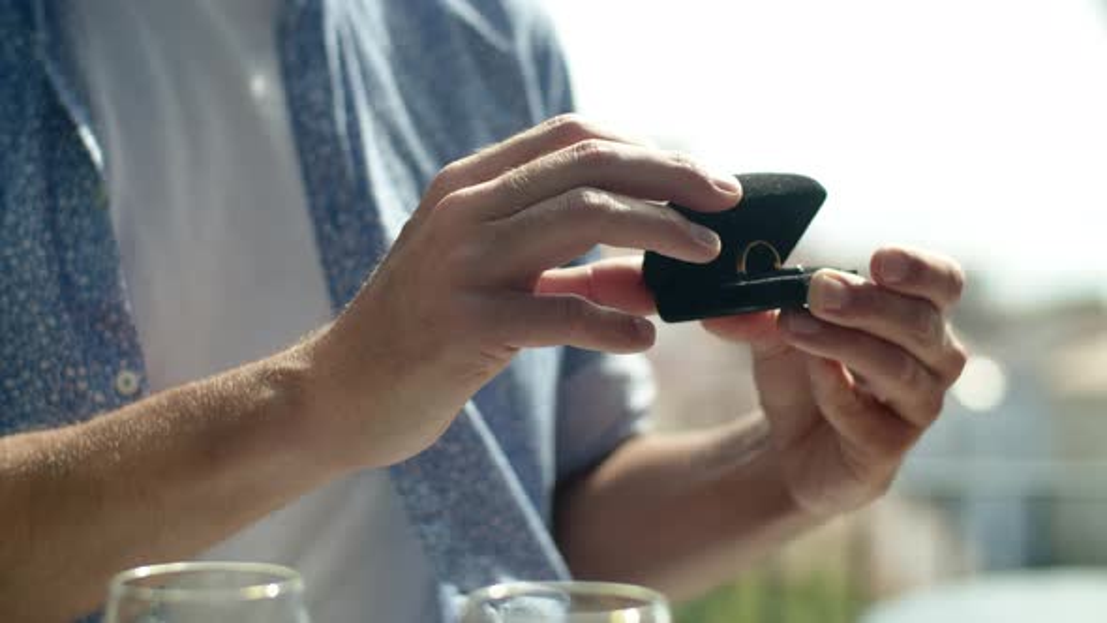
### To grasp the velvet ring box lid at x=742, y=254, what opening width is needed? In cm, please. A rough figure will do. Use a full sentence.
Width-wise, the velvet ring box lid at x=742, y=254 comes in at 7 centimetres.

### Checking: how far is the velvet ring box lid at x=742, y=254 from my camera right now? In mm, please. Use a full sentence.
The distance between the lens and the velvet ring box lid at x=742, y=254 is 623 millimetres.

